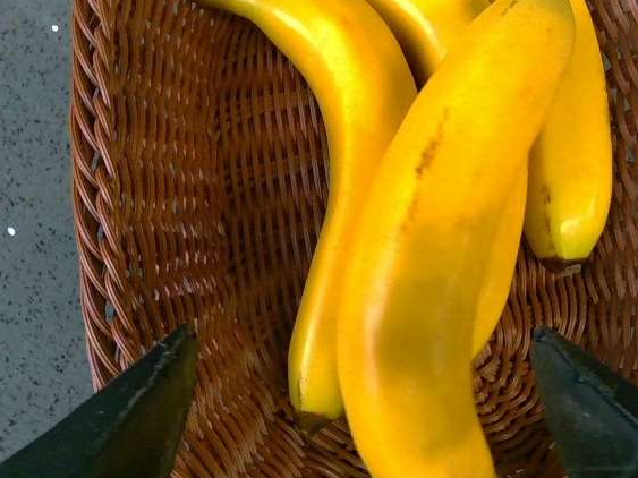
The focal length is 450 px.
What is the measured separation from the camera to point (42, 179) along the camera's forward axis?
0.696 feet

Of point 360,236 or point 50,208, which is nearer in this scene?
point 360,236

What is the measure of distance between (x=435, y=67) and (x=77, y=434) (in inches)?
6.75

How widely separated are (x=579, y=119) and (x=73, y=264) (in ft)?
0.732

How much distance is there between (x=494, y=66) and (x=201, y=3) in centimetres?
13.2

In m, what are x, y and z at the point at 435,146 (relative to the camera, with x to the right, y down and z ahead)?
(0.034, -0.027, 0.130)

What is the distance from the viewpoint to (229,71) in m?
0.210

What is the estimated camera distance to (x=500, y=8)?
0.141 meters

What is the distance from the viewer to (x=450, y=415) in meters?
0.123

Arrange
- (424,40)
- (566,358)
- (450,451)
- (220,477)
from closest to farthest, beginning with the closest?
(566,358) < (450,451) < (220,477) < (424,40)

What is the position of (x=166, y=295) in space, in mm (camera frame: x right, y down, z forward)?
(-53, 19, 156)

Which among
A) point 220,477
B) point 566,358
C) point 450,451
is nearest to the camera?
point 566,358

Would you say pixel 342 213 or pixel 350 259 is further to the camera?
pixel 342 213

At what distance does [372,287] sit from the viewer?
0.421 ft

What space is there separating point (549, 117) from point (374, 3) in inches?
3.42

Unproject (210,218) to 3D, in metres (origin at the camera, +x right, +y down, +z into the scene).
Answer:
(-0.045, -0.009, 0.190)

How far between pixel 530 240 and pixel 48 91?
0.235 meters

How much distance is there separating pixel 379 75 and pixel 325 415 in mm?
125

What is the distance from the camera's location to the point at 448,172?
5.02 inches

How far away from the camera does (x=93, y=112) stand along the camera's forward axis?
5.98 inches

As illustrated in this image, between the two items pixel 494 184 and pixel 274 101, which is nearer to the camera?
pixel 494 184

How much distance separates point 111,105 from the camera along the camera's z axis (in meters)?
0.152

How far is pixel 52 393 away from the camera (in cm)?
19.7
